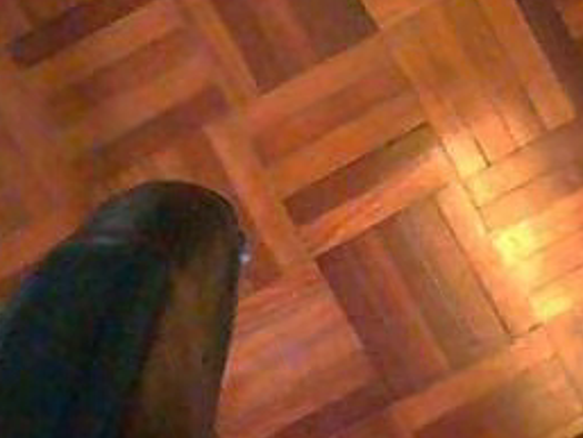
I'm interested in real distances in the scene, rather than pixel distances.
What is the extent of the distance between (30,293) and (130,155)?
2.108 ft

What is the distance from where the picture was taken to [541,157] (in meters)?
0.656

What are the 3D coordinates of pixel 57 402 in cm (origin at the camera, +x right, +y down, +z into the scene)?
(-1.5, 1.2, 6.2)

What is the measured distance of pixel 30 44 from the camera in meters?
0.723

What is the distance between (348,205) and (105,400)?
2.021 ft

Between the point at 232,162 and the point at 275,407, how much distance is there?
0.182m

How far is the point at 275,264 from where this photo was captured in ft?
2.240

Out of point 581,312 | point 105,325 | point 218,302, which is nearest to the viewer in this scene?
point 105,325

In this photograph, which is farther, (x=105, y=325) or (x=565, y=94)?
(x=565, y=94)

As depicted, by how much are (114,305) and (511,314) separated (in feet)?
2.001

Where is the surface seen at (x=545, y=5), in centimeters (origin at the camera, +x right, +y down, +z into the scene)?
(18.3, -15.5, 66.2)

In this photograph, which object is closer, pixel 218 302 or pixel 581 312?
pixel 218 302

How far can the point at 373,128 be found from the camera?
677 millimetres

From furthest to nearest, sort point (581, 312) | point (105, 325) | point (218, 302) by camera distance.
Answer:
point (581, 312), point (218, 302), point (105, 325)

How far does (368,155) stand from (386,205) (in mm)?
39

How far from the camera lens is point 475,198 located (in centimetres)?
66.2

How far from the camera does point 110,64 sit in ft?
2.337

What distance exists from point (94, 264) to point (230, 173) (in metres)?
0.618

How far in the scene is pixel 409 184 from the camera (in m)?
0.670

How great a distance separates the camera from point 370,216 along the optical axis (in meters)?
0.673

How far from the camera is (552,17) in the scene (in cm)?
66.0

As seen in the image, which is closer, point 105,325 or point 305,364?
point 105,325

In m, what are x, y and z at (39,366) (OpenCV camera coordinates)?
(-0.017, 0.010, 0.065)
